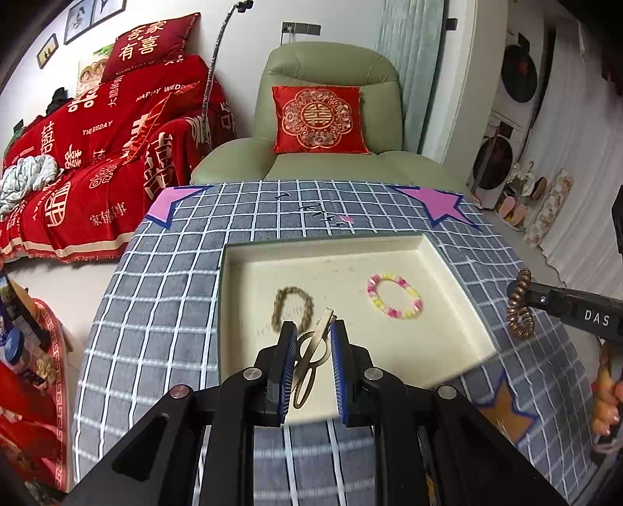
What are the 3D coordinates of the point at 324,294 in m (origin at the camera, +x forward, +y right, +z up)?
(0.282, 0.012, -0.034)

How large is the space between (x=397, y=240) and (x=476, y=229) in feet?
0.886

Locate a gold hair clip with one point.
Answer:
[312, 355]

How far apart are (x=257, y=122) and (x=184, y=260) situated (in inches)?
40.87

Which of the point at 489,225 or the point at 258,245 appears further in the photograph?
the point at 489,225

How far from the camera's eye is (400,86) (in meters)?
1.014

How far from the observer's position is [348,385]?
2.73 inches

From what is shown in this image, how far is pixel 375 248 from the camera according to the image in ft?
1.109

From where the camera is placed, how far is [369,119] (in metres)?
0.998

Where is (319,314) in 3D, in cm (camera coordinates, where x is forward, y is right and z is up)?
(26.2, 0.6, -5.3)

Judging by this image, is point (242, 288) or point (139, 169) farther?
point (139, 169)

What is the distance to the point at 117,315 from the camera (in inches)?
8.82

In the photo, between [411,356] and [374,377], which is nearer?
[374,377]

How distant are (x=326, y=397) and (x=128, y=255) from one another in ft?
1.130

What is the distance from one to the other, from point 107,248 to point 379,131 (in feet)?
4.844

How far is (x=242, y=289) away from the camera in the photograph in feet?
0.911

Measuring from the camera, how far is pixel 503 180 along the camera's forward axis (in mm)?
1514

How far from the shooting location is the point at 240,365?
0.689 ft
